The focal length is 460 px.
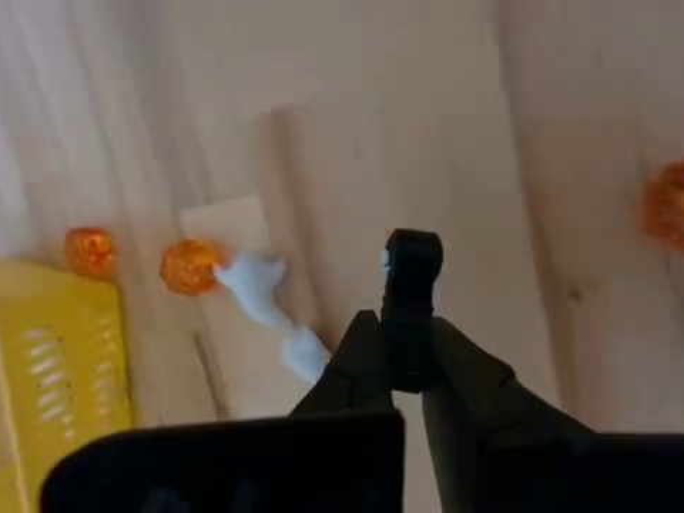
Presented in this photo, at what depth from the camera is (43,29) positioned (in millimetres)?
206

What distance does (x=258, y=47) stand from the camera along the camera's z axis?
0.159 meters

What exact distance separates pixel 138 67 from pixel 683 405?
0.218 meters

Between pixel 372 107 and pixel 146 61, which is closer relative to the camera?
pixel 372 107

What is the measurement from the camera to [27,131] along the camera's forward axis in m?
0.227

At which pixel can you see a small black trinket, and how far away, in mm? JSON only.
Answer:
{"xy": [413, 291], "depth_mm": 97}

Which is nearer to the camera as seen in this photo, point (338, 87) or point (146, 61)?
point (338, 87)

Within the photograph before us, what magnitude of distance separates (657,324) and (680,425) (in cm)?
3.1

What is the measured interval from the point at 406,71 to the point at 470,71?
19 millimetres

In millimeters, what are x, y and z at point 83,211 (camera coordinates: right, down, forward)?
(-117, -20, 221)

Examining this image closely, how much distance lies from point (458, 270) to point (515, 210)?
0.025m

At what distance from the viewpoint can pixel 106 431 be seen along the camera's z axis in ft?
0.725

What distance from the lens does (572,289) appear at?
12.7 centimetres

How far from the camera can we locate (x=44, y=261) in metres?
0.244

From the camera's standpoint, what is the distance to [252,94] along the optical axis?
0.164 metres

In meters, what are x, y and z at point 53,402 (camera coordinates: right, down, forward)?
(-0.113, 0.058, 0.193)

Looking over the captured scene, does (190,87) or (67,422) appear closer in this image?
(190,87)

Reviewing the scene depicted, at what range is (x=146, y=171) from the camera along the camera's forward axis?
0.196 m
